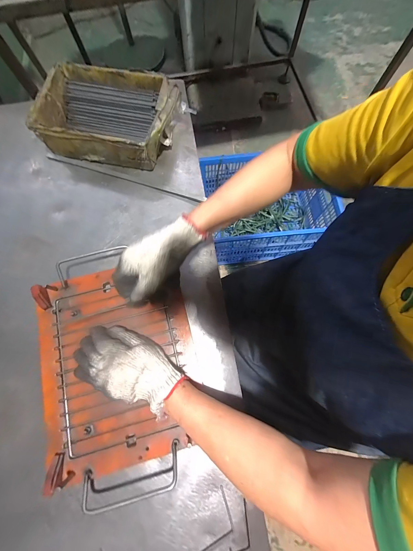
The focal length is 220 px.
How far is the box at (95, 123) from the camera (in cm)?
47.3
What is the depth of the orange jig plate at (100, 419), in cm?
36.4
